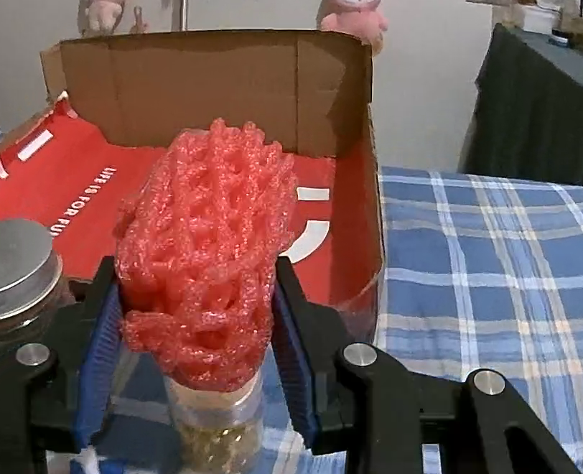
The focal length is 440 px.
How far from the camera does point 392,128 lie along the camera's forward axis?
1.33m

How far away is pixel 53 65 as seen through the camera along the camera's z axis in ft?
1.41

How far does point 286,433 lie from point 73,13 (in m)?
1.48

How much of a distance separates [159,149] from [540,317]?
17.24 inches

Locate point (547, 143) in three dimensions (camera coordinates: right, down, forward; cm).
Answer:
(54.7, -16.1, 80.6)

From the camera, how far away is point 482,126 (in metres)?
1.23

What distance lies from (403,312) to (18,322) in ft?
0.81

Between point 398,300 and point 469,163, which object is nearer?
point 398,300

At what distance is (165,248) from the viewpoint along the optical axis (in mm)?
96

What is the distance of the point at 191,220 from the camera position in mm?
103

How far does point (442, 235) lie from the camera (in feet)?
1.24

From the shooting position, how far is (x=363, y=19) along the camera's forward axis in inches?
41.94

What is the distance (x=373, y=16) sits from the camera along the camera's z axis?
1070 mm

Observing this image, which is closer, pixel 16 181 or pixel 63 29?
pixel 16 181

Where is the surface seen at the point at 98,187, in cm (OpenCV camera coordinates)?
(-19.9, -4.9, 42.6)

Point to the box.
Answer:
(218,101)

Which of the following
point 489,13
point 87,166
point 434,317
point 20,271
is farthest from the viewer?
point 489,13
